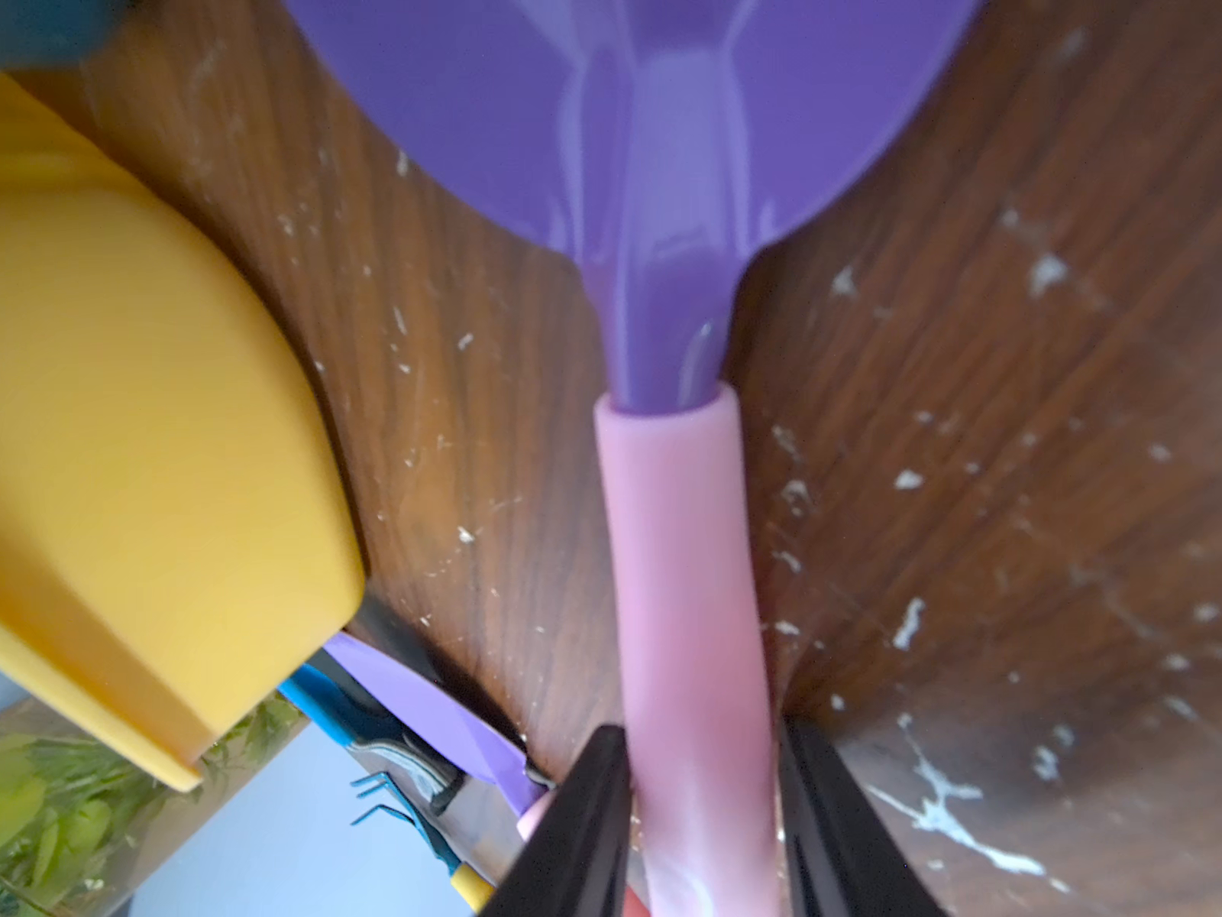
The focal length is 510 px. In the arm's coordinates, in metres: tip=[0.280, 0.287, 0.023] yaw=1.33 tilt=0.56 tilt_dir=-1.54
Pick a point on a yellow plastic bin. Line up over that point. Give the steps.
Yellow plastic bin: at (148, 571)
Where the gripper would land: (716, 711)
Gap right in the picture ≈ -0.115 m
Gap up in the picture ≈ 0.014 m
Picture right, in the arm's axes = (cos(yaw), sin(yaw)) = (cos(1.33), sin(1.33)) = (0.238, 0.971)
Picture up, in the arm's axes = (-sin(yaw), cos(yaw)) = (-0.971, 0.238)
Move = gap right * picture right + gap up * picture up = -0.115 * (0.238, 0.971) + 0.014 * (-0.971, 0.238) = (-0.041, -0.108) m
New position = tip + move = (0.280, 0.287) + (-0.041, -0.108) = (0.239, 0.179) m
Length of the move = sqrt((-0.041)^2 + (-0.108)^2) = 0.116 m
Lined up before the move (within 0.02 m)? 0.116 >= 0.02, so no
